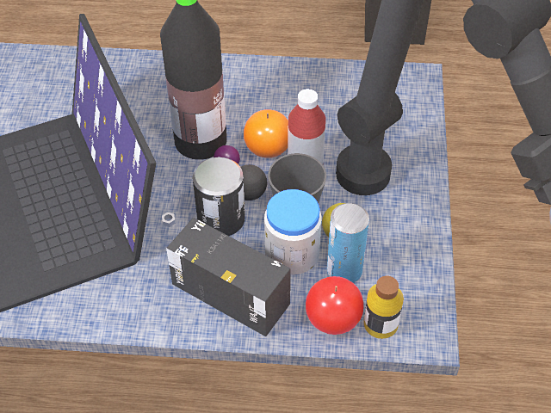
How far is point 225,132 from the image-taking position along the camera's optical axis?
4.882 ft

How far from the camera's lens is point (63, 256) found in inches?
53.02

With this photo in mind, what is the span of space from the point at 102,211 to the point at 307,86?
1.425 feet

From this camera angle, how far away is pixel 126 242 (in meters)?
1.36

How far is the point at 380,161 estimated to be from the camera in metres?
1.43

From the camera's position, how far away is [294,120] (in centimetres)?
137.2

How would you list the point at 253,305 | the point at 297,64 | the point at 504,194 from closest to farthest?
the point at 253,305
the point at 297,64
the point at 504,194

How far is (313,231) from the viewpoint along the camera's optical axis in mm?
1275

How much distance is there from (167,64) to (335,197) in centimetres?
33.6

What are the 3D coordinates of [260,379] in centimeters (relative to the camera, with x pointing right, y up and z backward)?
(-3.7, -42.3, -219.8)

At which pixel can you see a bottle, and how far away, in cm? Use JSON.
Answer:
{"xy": [306, 126], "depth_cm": 136.6}

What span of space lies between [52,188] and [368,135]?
508 mm

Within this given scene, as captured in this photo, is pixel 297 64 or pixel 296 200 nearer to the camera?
pixel 296 200

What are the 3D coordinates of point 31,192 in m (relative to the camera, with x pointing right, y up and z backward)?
(-0.385, 0.022, -1.424)

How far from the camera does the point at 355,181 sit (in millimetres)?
1410

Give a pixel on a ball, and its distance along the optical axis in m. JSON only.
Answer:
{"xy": [253, 181], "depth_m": 1.388}

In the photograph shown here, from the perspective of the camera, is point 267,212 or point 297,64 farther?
point 297,64

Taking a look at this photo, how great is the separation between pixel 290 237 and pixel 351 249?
87 millimetres

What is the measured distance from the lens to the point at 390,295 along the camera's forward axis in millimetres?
1203
